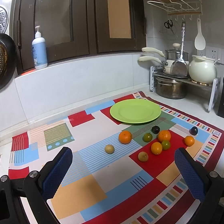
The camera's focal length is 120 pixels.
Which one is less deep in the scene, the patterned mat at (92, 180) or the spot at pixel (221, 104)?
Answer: The patterned mat at (92, 180).
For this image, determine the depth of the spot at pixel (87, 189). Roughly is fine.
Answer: Close to 0.24 metres.
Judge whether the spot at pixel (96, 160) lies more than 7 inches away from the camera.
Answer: Yes.
